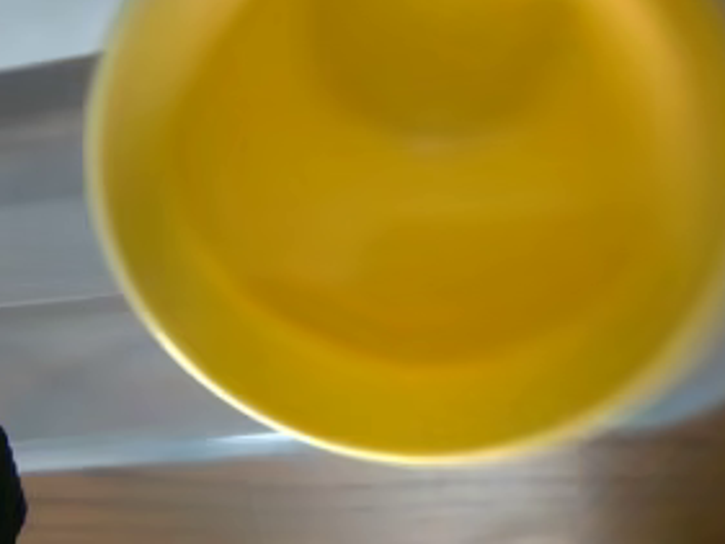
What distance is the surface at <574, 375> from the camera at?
Around 11.1 cm
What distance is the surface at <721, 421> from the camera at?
Around 29.8 cm
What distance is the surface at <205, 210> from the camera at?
Around 11.5 cm
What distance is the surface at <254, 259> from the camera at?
Around 12.0 cm
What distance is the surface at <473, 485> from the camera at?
Around 32.3 cm
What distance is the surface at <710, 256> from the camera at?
Around 10.2 cm
